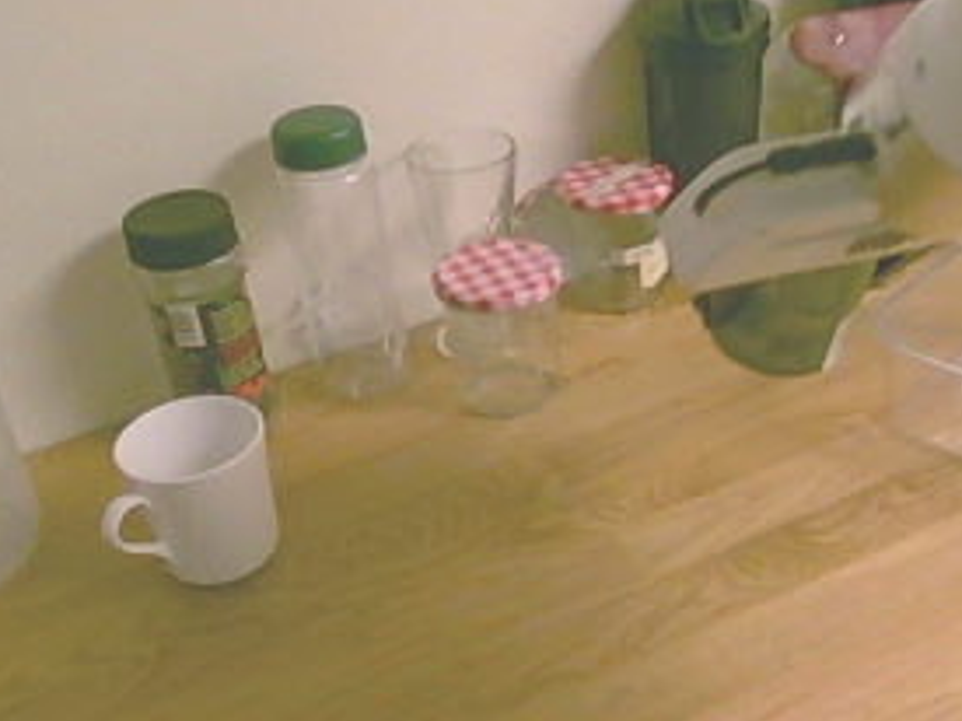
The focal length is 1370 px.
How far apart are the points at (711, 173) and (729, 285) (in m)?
0.110
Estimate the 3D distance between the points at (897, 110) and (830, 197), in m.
0.047
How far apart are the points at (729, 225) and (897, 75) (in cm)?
8.7
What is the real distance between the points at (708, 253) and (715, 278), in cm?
2.8
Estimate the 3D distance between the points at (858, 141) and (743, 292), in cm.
13.3
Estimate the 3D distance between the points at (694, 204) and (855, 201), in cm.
6.6
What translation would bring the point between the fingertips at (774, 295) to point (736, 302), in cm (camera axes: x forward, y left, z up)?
-5.5, 2.6, -1.0
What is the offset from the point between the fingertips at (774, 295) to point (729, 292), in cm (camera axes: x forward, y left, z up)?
-6.6, 3.1, -0.7
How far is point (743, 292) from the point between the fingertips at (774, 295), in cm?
7.4
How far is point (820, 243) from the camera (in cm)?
59.8
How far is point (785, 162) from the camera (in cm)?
53.2
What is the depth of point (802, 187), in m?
0.551
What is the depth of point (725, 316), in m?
0.700
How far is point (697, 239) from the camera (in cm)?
57.8
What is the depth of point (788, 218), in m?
0.552
